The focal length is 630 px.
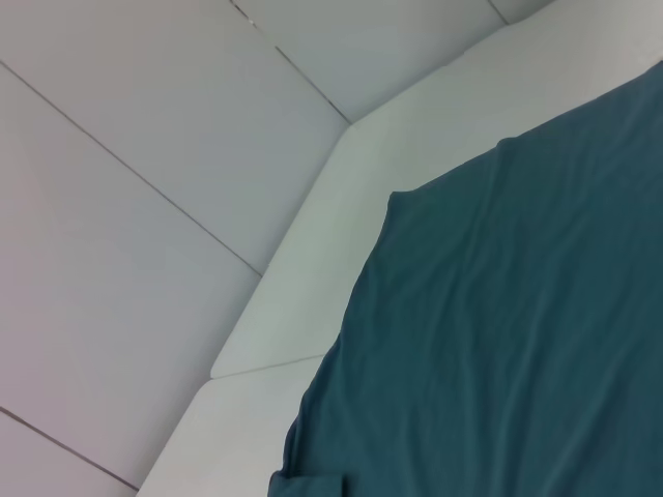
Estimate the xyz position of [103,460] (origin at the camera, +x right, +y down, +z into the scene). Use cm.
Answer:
(-34.0, 30.3, 92.1)

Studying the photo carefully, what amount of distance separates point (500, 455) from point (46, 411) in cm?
69.1

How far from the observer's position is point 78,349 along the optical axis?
91.5 cm

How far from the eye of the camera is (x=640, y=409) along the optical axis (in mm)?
375

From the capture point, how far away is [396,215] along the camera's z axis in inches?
32.30

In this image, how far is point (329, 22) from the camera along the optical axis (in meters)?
1.117

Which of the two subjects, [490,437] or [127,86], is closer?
[490,437]

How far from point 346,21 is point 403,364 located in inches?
28.51

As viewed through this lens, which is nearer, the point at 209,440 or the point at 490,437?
the point at 490,437

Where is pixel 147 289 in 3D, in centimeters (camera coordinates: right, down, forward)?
(-29.6, 5.8, 98.5)

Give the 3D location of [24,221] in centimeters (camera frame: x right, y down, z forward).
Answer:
(-44.2, -4.4, 89.5)

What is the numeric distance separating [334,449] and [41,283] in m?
0.539

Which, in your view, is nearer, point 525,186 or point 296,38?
point 525,186

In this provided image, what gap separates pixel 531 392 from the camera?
448 mm

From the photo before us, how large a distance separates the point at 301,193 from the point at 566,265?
29.20 inches

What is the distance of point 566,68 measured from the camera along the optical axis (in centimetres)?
74.2

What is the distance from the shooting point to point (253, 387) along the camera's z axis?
2.684 ft

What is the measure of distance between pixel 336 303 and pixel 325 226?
0.813 feet

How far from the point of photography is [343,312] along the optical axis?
29.71 inches

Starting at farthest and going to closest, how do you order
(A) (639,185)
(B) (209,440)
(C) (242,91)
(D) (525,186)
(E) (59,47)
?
(C) (242,91), (E) (59,47), (B) (209,440), (D) (525,186), (A) (639,185)

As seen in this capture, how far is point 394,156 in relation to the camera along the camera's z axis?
0.982 meters

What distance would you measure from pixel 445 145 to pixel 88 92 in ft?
1.822

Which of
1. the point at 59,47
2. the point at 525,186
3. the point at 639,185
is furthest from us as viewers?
the point at 59,47
